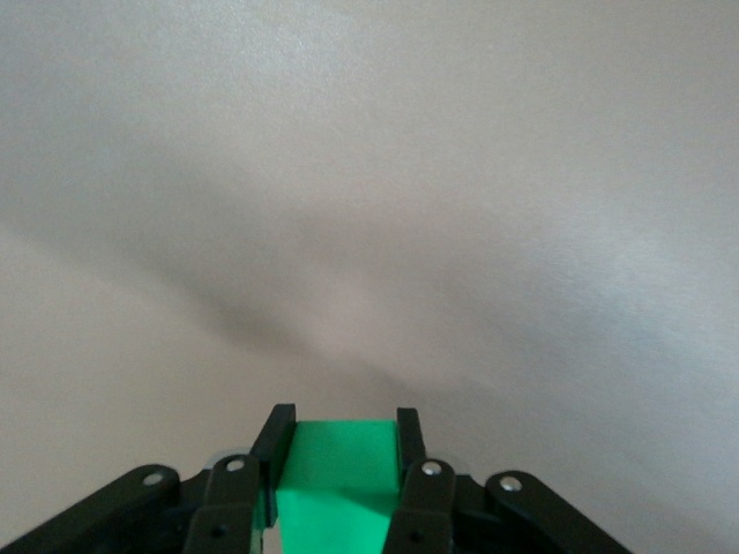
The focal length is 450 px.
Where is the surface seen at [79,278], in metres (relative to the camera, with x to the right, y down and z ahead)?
(-0.156, -0.002, 0.236)

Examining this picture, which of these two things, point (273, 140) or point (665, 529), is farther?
point (665, 529)

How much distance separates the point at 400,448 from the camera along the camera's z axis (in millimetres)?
132

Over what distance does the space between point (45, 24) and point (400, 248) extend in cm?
18.9

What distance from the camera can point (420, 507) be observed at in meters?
0.096

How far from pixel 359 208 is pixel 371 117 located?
0.042 m

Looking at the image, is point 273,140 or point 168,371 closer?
point 273,140

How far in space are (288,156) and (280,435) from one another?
0.131m

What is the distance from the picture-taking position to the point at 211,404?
0.801 ft

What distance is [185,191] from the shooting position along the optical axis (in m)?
0.219

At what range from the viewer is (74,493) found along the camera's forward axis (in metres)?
0.257

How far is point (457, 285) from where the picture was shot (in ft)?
0.723

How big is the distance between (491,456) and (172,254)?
0.200m

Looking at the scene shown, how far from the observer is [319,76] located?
19.9 centimetres

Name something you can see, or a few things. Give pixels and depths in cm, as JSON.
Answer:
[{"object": "green cube", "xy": [343, 468], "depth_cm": 13.1}]

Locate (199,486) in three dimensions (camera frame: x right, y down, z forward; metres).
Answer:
(-0.045, 0.053, 0.115)

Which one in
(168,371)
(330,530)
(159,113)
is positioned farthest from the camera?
(168,371)

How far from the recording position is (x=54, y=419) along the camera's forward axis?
9.66 inches
